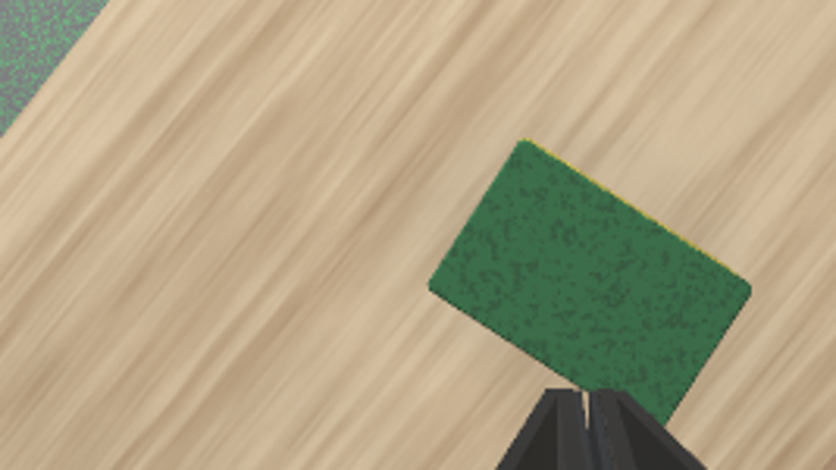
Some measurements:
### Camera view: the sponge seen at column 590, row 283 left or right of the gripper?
For the sponge seen at column 590, row 283, it's right.

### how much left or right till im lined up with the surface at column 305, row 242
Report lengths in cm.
Probably 9 cm to the left.

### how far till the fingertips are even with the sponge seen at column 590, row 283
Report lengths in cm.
It's 16 cm.

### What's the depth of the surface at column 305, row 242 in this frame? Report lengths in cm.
The surface at column 305, row 242 sits about 33 cm away.

